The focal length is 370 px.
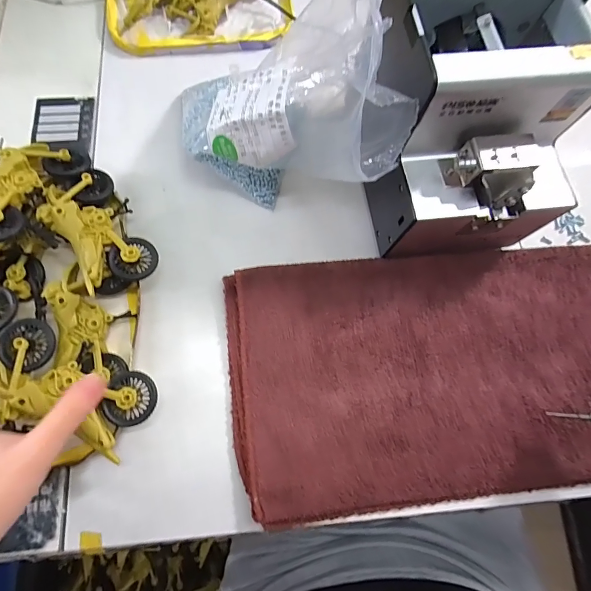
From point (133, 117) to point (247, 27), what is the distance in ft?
0.537

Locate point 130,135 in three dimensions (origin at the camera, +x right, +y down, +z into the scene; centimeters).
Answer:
(-16.5, -16.1, 35.7)

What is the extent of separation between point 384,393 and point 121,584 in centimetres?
79.0

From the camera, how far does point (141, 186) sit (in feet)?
1.118

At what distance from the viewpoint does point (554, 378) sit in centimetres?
32.3

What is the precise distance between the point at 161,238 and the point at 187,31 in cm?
24.5

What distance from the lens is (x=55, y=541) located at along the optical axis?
0.854 ft

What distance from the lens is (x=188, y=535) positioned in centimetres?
27.6

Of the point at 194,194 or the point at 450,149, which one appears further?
the point at 194,194

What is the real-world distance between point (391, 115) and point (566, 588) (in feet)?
4.123

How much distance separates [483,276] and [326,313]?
0.475 ft

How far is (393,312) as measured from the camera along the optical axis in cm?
33.0

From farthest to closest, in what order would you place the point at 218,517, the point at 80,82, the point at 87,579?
the point at 87,579 → the point at 80,82 → the point at 218,517

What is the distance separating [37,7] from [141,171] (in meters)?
0.245

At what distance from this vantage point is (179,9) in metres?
0.386

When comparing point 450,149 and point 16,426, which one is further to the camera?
point 450,149

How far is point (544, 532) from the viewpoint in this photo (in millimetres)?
1013

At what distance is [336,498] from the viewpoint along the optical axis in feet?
0.924

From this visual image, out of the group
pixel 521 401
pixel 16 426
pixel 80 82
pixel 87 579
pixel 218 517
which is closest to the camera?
pixel 16 426

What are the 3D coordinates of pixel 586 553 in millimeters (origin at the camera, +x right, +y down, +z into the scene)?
(662, 589, 935)

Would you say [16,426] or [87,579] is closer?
[16,426]

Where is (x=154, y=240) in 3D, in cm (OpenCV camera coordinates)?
(-12.7, -5.0, 32.4)

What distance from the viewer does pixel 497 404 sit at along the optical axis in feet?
1.048
